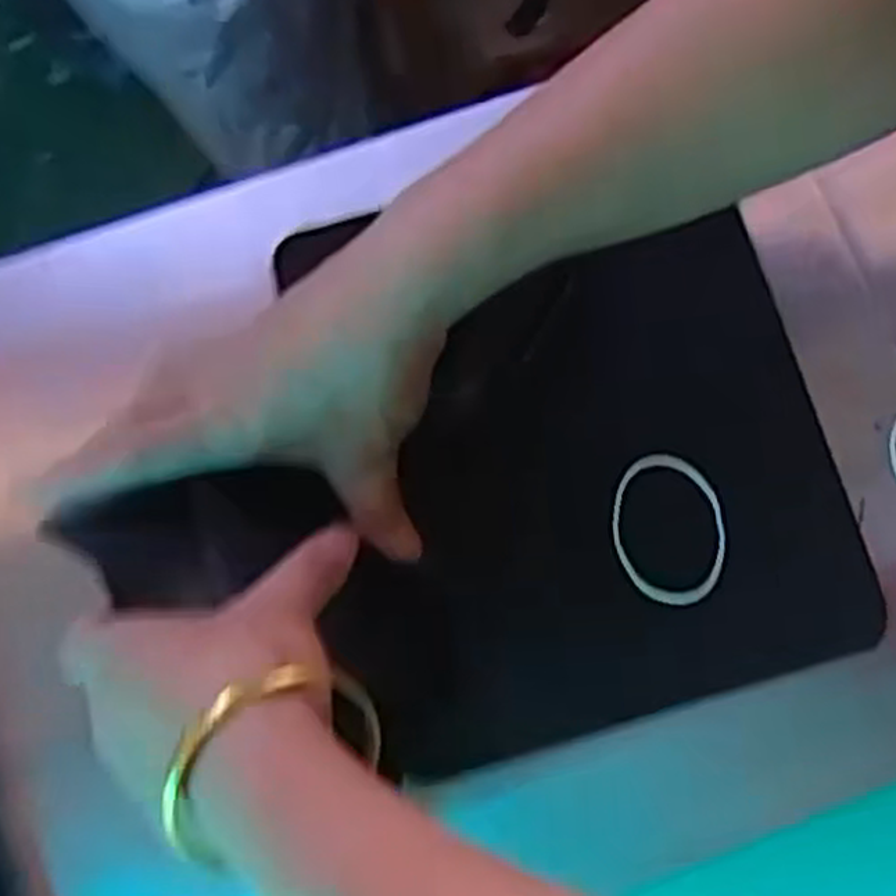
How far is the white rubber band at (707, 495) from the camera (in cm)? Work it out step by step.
Edges: (668, 453), (668, 605)
Physical span ≈ 6.4 cm
Span in pixels = 605 - 453 = 152 px
Focal length ≈ 1050 px
Depth = focal length * physical span / span in pixels = 1050 * 6.4 / 152 = 44.2 cm
